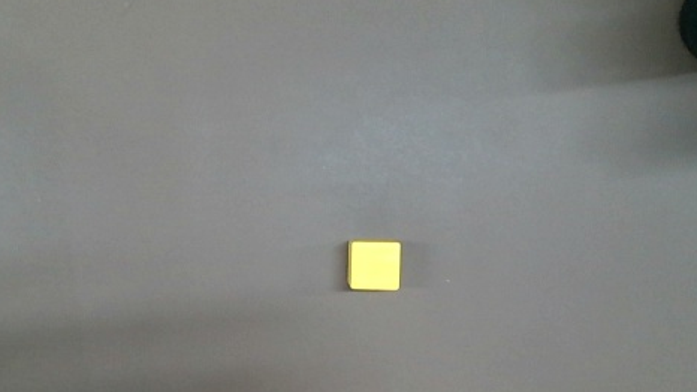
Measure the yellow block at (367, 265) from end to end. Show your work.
True span ≈ 5.4 cm
Opposite edges: (349, 265), (400, 265)
Span in the image = 400 - 349 = 51 px
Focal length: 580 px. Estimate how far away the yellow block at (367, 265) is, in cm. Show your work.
Distance from the camera = focal length · true span / span in the image = 580 · 5.4 / 51 = 61.4 cm
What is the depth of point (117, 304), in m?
0.654
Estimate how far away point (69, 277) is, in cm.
65.1
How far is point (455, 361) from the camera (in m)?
0.655
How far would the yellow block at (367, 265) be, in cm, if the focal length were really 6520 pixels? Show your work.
Distance from the camera = focal length · true span / span in the image = 6520 · 5.4 / 51 = 690.4 cm
